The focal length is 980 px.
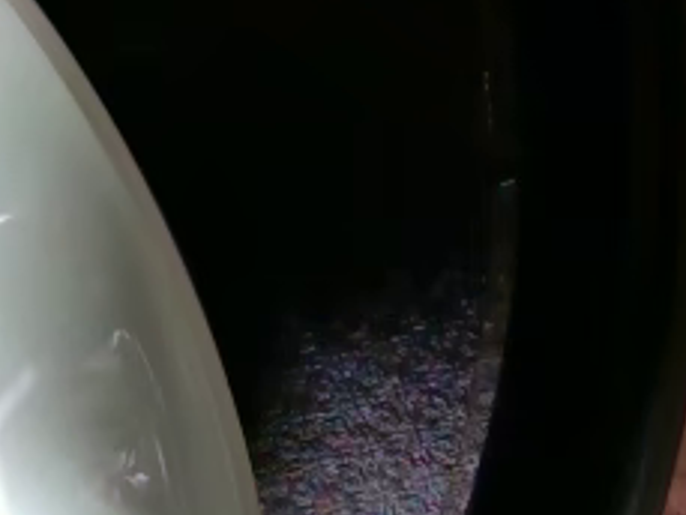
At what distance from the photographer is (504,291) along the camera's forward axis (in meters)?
0.123

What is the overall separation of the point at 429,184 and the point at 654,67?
0.030 m

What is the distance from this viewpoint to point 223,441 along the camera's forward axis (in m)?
0.103

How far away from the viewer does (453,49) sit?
118 millimetres

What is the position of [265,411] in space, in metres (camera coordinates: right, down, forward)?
(-0.010, 0.020, 0.126)

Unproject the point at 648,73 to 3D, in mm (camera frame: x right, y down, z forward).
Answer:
(31, -19, 102)

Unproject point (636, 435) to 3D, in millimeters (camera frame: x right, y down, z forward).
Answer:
(32, 20, 109)

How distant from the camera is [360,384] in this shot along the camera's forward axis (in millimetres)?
125

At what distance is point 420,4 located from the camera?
117mm

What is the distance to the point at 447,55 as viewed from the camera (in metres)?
0.118

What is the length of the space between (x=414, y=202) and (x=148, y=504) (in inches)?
1.90

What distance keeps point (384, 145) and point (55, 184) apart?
41 millimetres

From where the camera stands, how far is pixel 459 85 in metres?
0.118

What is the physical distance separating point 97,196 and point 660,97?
5.9 cm

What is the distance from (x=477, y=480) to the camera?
0.127 m

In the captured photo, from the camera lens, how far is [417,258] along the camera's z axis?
4.82 inches
